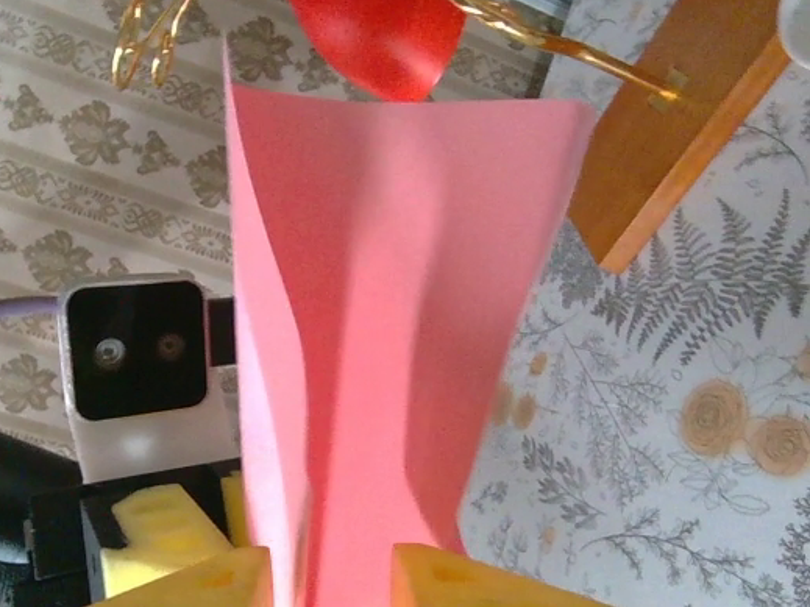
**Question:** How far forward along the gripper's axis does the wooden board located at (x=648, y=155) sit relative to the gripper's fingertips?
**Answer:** Roughly 33.6 centimetres.

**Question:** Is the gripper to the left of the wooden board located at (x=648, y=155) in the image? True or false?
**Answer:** True

